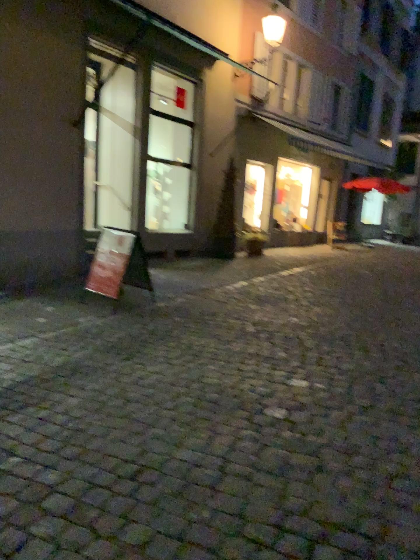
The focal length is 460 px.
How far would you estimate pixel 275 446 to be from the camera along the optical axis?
2.58 meters

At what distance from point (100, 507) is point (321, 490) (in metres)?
1.02

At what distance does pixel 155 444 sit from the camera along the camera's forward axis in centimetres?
262

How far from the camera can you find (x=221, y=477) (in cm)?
230

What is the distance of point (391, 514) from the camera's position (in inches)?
78.5

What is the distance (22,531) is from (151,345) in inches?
100

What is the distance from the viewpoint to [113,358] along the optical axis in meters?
4.08

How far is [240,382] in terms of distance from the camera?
11.6 feet

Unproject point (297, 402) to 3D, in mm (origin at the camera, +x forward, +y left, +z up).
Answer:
(3160, -601, -875)

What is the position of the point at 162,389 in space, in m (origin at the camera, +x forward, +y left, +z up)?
(3.41, 0.35, -0.85)

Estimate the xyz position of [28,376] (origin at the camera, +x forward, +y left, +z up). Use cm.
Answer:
(370, 144, -82)

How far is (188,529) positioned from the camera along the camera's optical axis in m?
1.93

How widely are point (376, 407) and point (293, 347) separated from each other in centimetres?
134

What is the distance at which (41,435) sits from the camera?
2762 millimetres

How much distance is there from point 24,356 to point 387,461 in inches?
123

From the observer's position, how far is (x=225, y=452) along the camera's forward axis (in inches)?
99.2

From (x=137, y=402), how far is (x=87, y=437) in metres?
0.52
